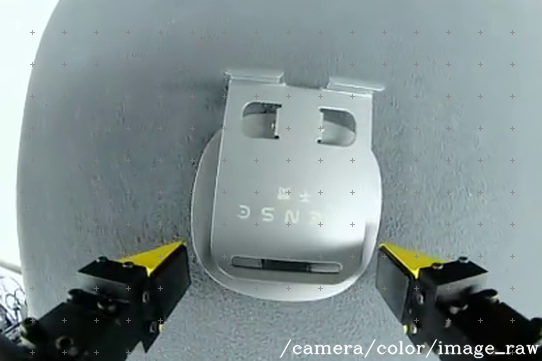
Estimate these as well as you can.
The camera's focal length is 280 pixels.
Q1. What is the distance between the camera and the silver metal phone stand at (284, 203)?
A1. About 10.0 centimetres.

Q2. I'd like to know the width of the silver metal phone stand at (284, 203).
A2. About 8.2 centimetres.

